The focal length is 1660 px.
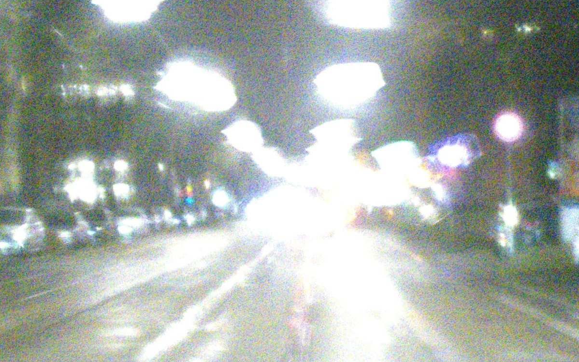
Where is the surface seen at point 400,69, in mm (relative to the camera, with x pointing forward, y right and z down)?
(36882, 2465, -2470)

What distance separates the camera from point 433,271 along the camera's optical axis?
36.7 meters

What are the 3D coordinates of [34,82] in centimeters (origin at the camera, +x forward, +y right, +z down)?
(4756, -728, -278)

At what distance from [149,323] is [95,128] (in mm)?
47544

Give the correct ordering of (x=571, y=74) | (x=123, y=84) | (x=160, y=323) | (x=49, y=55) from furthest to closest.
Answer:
(x=123, y=84) → (x=49, y=55) → (x=571, y=74) → (x=160, y=323)

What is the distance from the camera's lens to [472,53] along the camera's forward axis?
36.7 m

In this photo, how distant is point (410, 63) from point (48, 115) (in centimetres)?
2413

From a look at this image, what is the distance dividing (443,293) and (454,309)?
462 mm

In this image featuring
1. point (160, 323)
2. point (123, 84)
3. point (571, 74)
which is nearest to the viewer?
point (160, 323)

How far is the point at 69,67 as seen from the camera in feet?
171

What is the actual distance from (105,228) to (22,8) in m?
23.6

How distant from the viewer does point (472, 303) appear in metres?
36.8

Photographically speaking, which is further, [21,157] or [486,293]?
[21,157]

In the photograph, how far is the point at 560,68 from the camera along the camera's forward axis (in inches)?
1433

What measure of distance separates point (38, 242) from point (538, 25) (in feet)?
67.3

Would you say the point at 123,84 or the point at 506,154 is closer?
the point at 506,154

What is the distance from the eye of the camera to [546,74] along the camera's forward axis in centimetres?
3646

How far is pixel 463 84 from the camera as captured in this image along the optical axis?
36.8 m

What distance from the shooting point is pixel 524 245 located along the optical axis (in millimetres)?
36541

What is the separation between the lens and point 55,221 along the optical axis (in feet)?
168

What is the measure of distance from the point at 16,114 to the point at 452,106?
52.8 ft

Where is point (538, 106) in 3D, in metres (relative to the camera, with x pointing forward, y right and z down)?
(36.50, 5.49, -1.64)

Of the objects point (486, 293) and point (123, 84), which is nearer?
point (486, 293)
